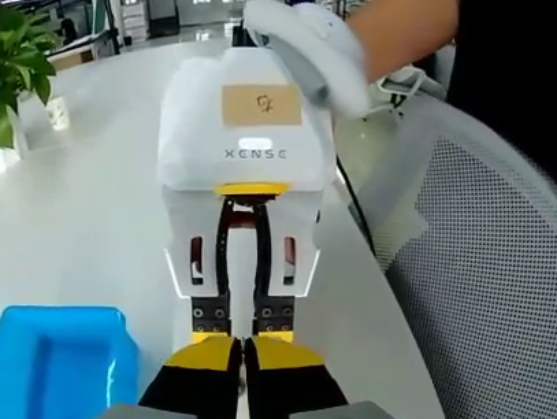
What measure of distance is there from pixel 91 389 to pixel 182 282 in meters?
0.139

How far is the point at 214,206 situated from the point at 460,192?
8.91 inches

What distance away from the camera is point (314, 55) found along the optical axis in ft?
0.293

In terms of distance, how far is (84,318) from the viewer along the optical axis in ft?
0.544

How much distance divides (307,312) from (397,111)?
8.202ft

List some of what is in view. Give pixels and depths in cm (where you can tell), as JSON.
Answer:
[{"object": "container", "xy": [59, 390], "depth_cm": 15.0}, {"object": "white mesh chair", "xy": [509, 289]}]

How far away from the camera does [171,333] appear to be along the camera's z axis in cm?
21.4

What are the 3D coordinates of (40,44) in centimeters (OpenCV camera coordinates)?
(-42.0, -30.6, 32.5)

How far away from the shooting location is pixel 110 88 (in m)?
0.743

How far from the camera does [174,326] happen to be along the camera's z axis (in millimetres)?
219

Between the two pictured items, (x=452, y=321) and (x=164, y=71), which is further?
(x=164, y=71)

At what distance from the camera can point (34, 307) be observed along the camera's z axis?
15.7cm

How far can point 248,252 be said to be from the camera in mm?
287

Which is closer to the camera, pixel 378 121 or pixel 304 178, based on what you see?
pixel 304 178

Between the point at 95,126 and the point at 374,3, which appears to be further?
the point at 95,126

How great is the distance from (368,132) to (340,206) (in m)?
2.102

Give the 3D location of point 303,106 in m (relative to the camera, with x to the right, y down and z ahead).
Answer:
(0.009, -0.033, 0.090)

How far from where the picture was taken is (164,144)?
92 mm
